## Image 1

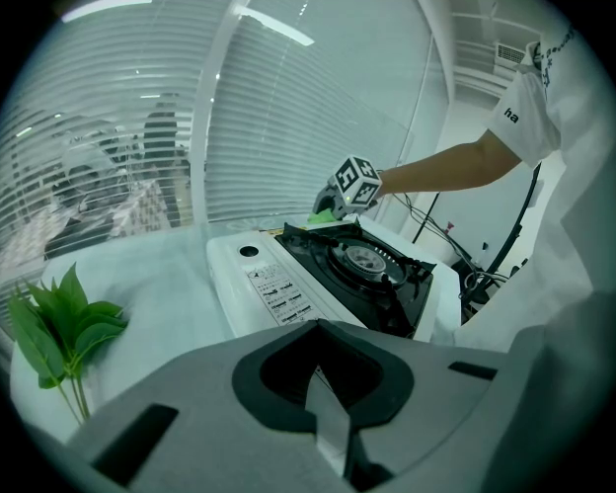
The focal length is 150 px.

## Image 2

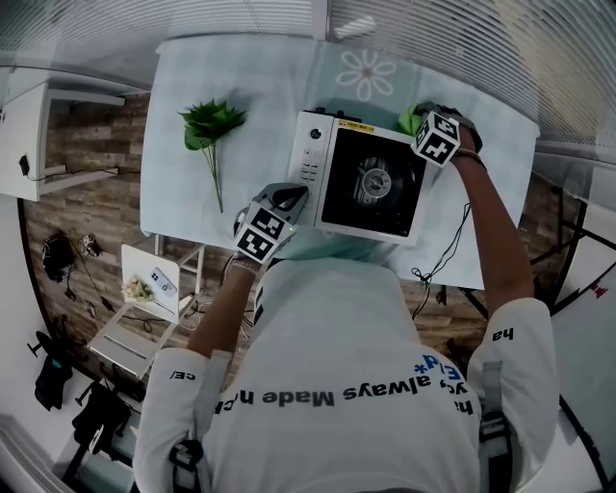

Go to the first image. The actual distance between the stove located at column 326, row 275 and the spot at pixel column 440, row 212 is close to 172.8cm.
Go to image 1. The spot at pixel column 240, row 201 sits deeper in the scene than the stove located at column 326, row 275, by 24.9cm.
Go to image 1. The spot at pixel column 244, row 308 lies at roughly 11.5cm from the camera.
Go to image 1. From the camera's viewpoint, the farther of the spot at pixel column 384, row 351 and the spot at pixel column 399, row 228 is the spot at pixel column 399, row 228.
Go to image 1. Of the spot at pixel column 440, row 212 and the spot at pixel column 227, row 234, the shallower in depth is the spot at pixel column 227, row 234.
